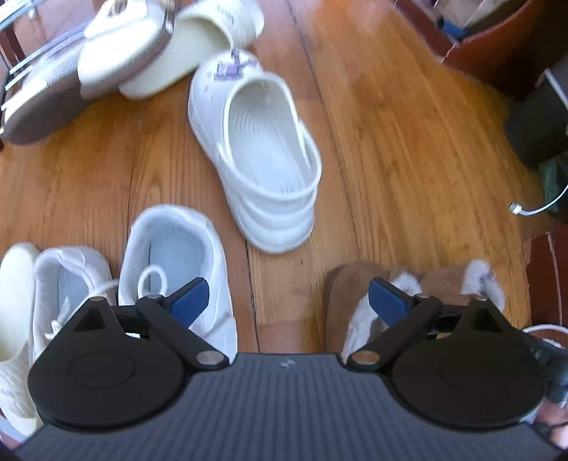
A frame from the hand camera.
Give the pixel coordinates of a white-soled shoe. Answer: x=124, y=53
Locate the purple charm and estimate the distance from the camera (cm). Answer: x=230, y=69, 27.2 centimeters
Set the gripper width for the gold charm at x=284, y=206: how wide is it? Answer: I can't find the gold charm in this picture.
